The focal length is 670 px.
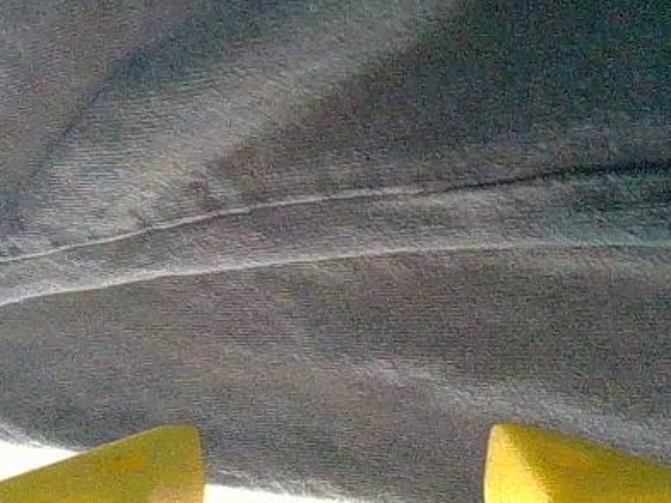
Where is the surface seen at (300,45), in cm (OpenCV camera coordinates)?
(-0.6, -3.8, 12.1)

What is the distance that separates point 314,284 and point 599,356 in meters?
0.06

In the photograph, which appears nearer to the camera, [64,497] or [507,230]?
[64,497]

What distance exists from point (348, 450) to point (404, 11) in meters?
0.11

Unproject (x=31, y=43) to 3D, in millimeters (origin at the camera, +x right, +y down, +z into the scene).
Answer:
(-71, -49, 153)

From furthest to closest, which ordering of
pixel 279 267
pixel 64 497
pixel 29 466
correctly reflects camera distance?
pixel 29 466 > pixel 279 267 > pixel 64 497

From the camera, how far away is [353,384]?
0.16m

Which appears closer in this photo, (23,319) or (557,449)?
(557,449)

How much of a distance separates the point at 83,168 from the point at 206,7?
63 mm

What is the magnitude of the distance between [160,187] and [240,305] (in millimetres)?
35

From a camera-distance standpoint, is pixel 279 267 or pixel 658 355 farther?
pixel 279 267

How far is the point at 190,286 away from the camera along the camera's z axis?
172 mm

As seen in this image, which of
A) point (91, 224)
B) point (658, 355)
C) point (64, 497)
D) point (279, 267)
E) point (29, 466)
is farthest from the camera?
point (29, 466)

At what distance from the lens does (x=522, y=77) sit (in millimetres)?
105

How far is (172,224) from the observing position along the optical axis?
6.41 inches

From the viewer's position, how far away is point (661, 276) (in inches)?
4.41

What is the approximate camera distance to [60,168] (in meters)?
0.17

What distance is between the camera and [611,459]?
0.08 meters

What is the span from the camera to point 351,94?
0.397ft

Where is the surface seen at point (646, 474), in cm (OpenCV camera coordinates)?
(3.4, 2.4, 7.4)

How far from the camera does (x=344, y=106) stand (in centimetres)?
12.3

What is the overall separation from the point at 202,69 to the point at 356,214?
0.04 meters

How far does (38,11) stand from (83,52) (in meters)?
0.01
